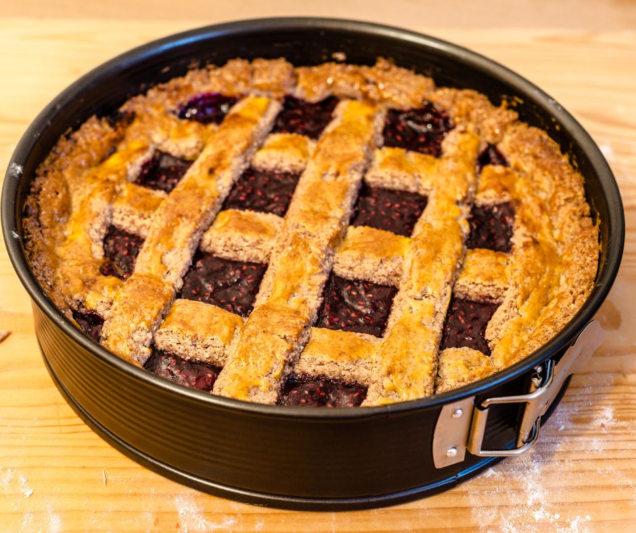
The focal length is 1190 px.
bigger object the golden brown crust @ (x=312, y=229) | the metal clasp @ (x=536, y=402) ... the golden brown crust
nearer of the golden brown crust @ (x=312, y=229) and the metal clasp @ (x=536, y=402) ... the metal clasp
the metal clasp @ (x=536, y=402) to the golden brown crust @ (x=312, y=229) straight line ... 13.1 centimeters
